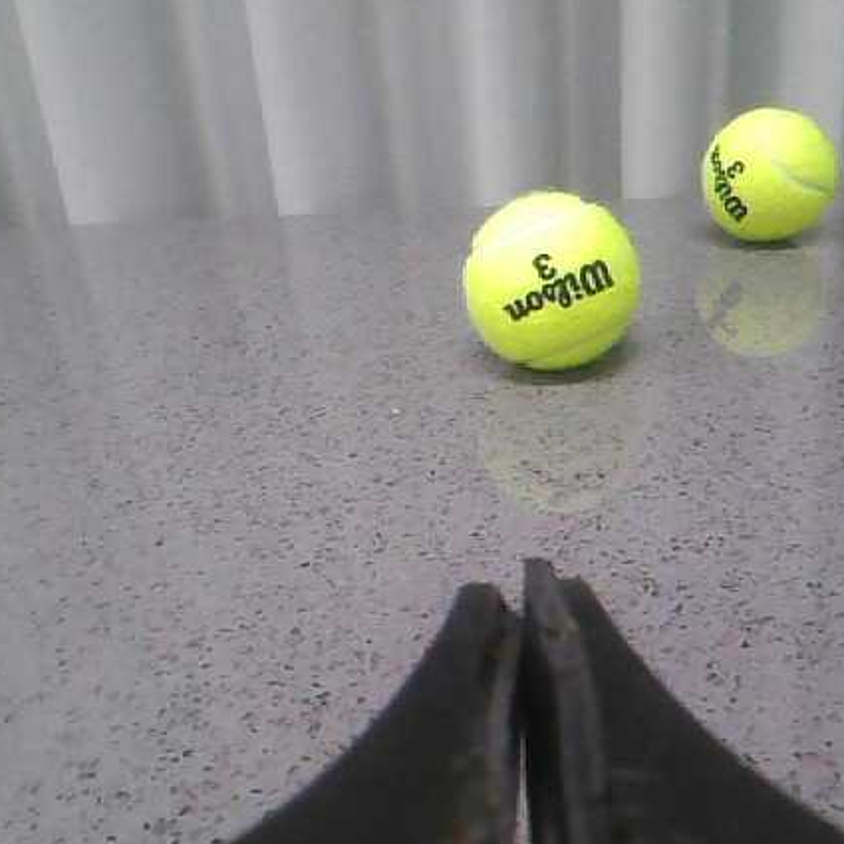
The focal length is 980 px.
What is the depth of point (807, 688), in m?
0.212
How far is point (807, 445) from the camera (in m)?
0.311
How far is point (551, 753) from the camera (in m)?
0.089
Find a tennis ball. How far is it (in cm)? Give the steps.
Position in the image: (553, 265)
Edge pixels: (463, 280), (640, 280)
Apparent span = 640 − 463 = 177 px
Real span ≈ 6.4 cm
Distance = focal length × real span ÷ apparent span = 980 × 6.4 ÷ 177 = 35.4 cm
